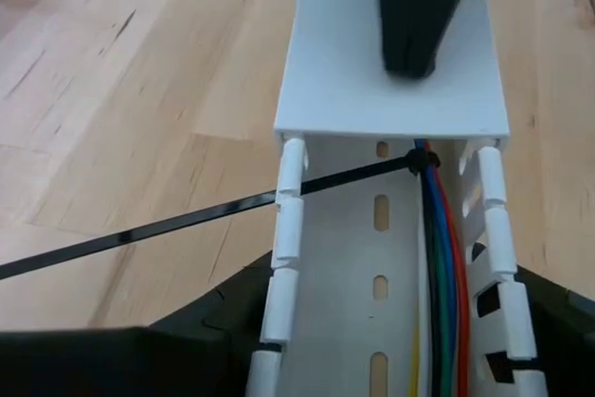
> Move the jaws to point at the white slotted duct seen at column 380, row 275: how far each way?
Left 0.0 cm / down 0.9 cm.
> How far past the fingertips, in the pointing direction, is the white slotted duct seen at column 380, row 275?
0.9 cm.
